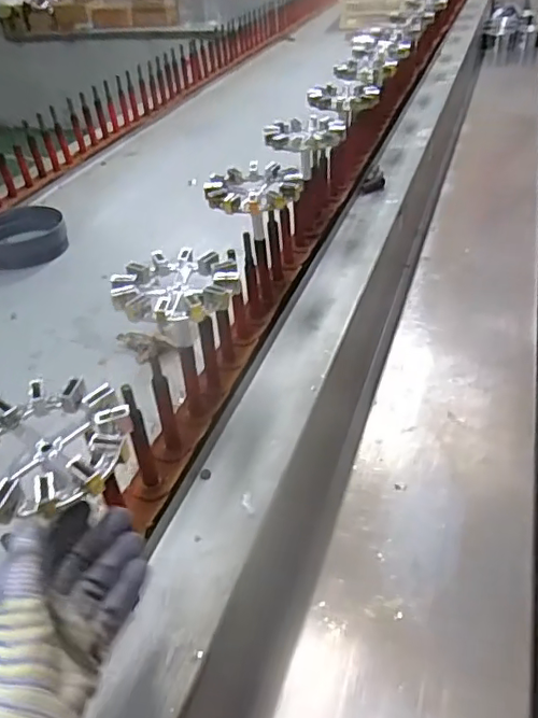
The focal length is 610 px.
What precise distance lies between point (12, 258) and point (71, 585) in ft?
2.61

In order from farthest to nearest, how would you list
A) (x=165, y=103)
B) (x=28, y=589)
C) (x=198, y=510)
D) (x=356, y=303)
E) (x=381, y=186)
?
(x=165, y=103) → (x=381, y=186) → (x=356, y=303) → (x=198, y=510) → (x=28, y=589)

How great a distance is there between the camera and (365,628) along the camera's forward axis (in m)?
0.69

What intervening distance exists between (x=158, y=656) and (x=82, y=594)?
14.1cm

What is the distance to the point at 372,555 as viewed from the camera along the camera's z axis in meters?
0.76

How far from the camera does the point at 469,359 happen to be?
1.05m

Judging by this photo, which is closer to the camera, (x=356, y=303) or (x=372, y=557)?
(x=372, y=557)

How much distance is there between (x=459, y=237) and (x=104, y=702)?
116.7 centimetres

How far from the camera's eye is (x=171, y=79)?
1669 mm

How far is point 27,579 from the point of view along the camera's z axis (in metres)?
0.35

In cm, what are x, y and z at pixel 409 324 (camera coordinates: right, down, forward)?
(26.3, -6.5, 113.3)

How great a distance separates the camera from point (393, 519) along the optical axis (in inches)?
31.56

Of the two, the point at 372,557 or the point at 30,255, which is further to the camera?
the point at 30,255

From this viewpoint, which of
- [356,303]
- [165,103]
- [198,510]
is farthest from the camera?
[165,103]

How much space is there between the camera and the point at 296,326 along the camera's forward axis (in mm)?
848

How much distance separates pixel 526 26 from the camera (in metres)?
2.44

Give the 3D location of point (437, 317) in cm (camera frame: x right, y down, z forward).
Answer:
(31.9, -7.9, 114.5)

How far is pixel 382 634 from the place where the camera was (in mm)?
686

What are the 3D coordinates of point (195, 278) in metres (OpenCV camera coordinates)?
(-0.076, -0.083, 0.621)

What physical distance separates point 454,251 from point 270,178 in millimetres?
646

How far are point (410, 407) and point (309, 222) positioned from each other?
0.35 meters

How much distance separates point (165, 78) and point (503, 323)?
1120mm

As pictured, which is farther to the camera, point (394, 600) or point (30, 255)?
point (30, 255)
